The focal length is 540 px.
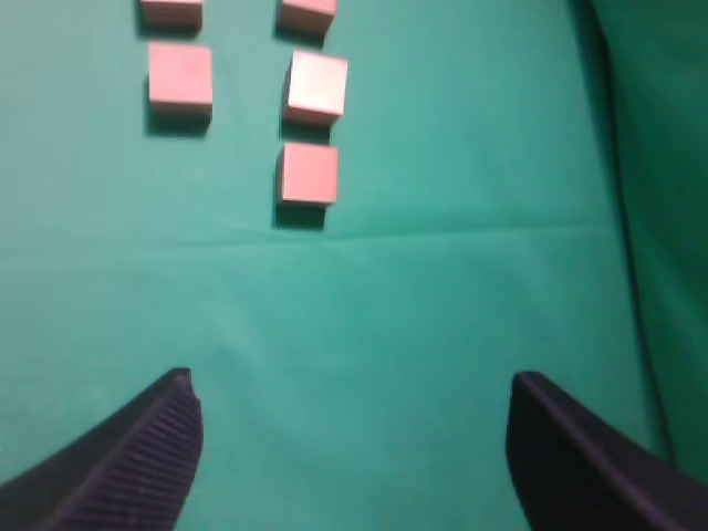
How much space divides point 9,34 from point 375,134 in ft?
0.662

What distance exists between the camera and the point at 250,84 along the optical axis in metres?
0.312

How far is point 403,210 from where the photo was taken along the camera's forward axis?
33.4 cm

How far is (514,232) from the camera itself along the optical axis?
355 millimetres

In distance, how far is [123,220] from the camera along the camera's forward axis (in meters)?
0.291

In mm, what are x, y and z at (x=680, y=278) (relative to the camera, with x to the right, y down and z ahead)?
(197, 20, 332)

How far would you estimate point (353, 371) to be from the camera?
0.319m

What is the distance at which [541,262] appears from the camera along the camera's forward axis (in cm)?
35.9

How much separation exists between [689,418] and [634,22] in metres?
0.250

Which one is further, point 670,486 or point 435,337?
point 435,337

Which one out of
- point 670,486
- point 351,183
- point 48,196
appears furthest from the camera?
point 351,183

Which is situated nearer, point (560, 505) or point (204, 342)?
point (560, 505)

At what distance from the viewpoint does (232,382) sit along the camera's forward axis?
301 mm

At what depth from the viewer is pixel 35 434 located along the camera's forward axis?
277mm

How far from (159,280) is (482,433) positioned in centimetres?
21.4

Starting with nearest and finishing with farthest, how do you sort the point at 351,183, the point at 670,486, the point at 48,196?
the point at 670,486 < the point at 48,196 < the point at 351,183

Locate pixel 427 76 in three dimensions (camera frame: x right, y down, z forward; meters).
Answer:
(0.045, -0.107, 0.344)

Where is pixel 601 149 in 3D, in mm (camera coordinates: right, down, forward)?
(168, -66, 375)

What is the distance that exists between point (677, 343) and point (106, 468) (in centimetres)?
35.5

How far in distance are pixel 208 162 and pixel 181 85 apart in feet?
0.148

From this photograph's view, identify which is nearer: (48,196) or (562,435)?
(562,435)

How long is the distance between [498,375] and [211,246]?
0.194m

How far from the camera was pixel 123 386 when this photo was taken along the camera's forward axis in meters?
0.288
